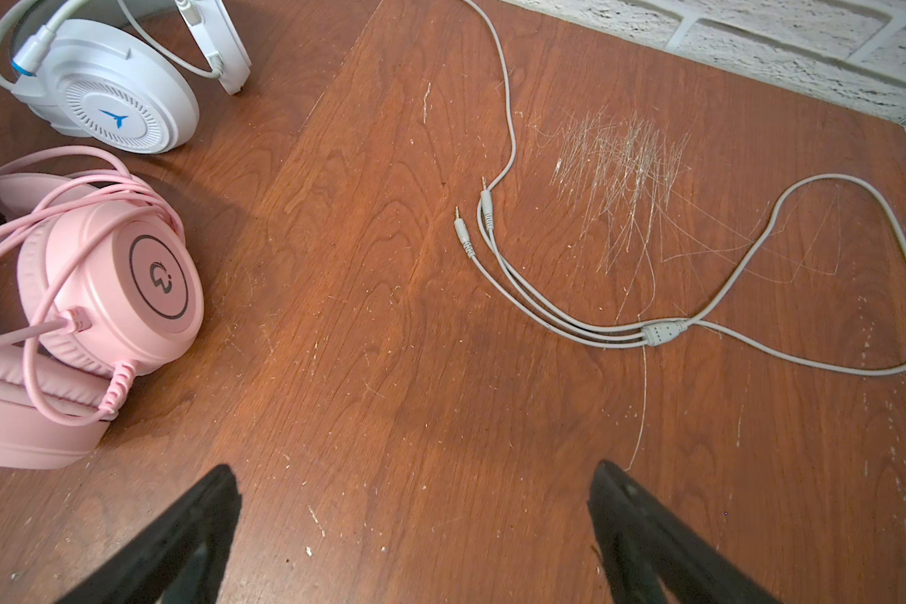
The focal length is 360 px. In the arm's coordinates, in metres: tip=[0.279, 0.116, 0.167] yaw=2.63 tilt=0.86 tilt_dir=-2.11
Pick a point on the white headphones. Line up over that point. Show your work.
White headphones: pixel (107, 91)
Where the gripper would land: (398, 455)
Error right in the image ≈ -0.211 m
Error up in the image ≈ 0.225 m
Image right, in the arm's axes = (cos(yaw), sin(yaw)) = (cos(2.63), sin(2.63)) = (-0.872, 0.490)
Image up, in the arm's axes = (-sin(yaw), cos(yaw)) = (-0.490, -0.872)
Move = error right × image right + error up × image up = -0.211 × (-0.872, 0.490) + 0.225 × (-0.490, -0.872) = (0.074, -0.300) m
Goal = tip + move = (0.279, 0.116) + (0.074, -0.300) = (0.353, -0.184) m
Distance to move = √(0.074² + (-0.300)²) = 0.309 m
Lined up to begin with (within 0.02 m)? 0.309 ≥ 0.02, so no
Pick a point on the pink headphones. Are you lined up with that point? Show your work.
Pink headphones: pixel (107, 294)
Where the gripper would land: (398, 455)
Error right in the image ≈ -0.152 m
Error up in the image ≈ 0.074 m
Image right, in the arm's axes = (cos(yaw), sin(yaw)) = (cos(2.63), sin(2.63)) = (-0.872, 0.490)
Image up, in the arm's axes = (-sin(yaw), cos(yaw)) = (-0.490, -0.872)
Move = error right × image right + error up × image up = -0.152 × (-0.872, 0.490) + 0.074 × (-0.490, -0.872) = (0.096, -0.139) m
Goal = tip + move = (0.279, 0.116) + (0.096, -0.139) = (0.375, -0.023) m
Distance to move = √(0.096² + (-0.139)²) = 0.169 m
Lined up (within 0.02 m)? 0.169 ≥ 0.02, so no
